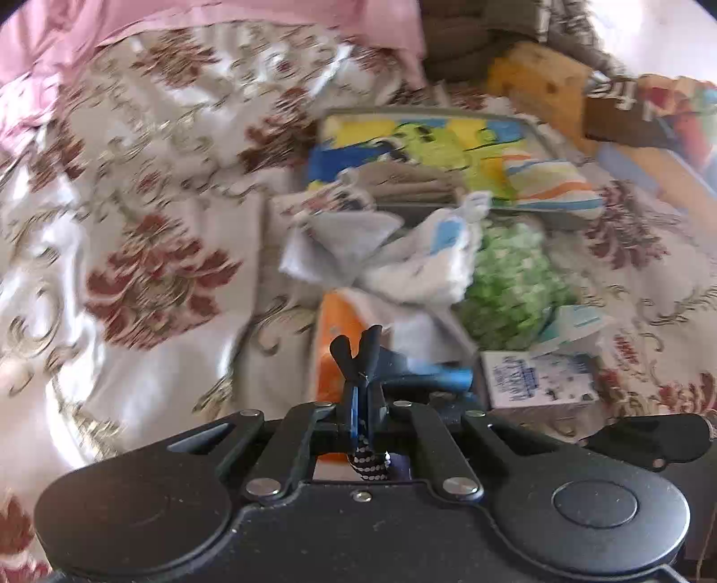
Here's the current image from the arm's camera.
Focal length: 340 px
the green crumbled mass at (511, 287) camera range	0.266 metres
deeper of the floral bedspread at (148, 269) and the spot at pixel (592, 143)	the spot at pixel (592, 143)
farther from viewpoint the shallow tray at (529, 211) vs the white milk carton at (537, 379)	the shallow tray
